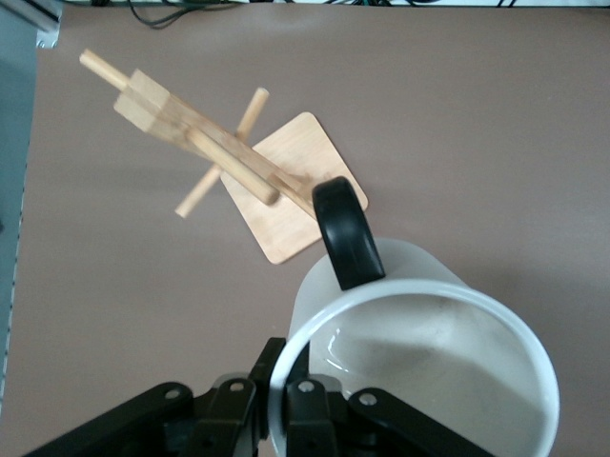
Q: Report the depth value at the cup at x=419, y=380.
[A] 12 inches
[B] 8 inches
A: [B]
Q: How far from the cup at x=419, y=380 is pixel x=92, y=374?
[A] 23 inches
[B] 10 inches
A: [A]
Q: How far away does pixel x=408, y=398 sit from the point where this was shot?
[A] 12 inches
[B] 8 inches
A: [B]
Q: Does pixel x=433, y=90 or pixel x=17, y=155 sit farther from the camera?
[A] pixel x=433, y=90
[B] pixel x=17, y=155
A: [B]
